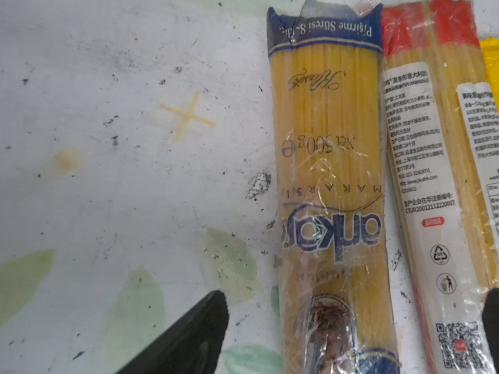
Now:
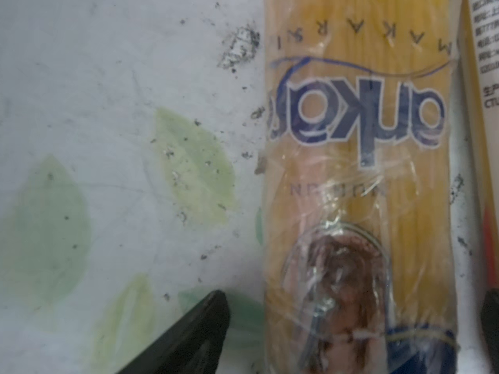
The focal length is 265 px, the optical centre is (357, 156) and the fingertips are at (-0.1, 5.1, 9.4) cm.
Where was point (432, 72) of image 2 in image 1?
[371, 203]
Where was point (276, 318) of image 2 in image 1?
[291, 356]
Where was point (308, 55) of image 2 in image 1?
[305, 203]
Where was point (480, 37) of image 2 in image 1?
[399, 173]
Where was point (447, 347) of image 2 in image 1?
[390, 362]
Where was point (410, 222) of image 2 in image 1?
[364, 290]
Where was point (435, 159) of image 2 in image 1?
[376, 251]
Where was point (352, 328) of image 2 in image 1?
[335, 355]
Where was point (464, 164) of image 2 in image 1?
[400, 243]
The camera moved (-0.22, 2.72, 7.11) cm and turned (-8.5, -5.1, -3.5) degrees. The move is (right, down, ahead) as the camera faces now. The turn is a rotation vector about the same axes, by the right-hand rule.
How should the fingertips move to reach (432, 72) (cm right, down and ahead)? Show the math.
Same point in image 1: (371, 203)
Lens distortion: small, but non-square pixels can throw off triangulation
Estimated depth ≈ 8.0 cm
Right of the camera = (x − centre x) × depth / focal length = (432 − 357) × 8.0 / 265 = 2.3 cm
Down from the camera = (y − centre y) × depth / focal length = (72 − 156) × 8.0 / 265 = -2.5 cm
Offset = (right, down, depth) − fingertips = (2.3, -2.5, 8.0) − (-0.1, 5.1, 9.4) = (2.4, -7.6, -1.4) cm
Between the fingers? no
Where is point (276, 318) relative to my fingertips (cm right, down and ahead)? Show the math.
Same point in image 1: (291, 356)
Lens distortion: small
Corrected for the turn = (291, 356) rotated by (8.5, 5.1, 3.5) degrees = (311, 294)
Shift in x = 311 − 276 = 35 px
Pixels from centre = 311 − 357 = -46 px
Depth = (focal length × move right − pixels from centre × move ahead) / shift = (265 × (-0.22) − (-46) × 7.11) / 35 = (-58.3 − (-327.06)) / 35 = 268.76 / 35 = 7.7 cm
Right of the camera ≈ -2.3 cm
Down from the camera ≈ 4.4 cm
Offset = (right, down, depth) − fingertips = (-2.3, 4.4, 7.7) − (-0.1, 5.1, 9.4) = (-2.2, -0.7, -1.7) cm
Between the fingers? maybe
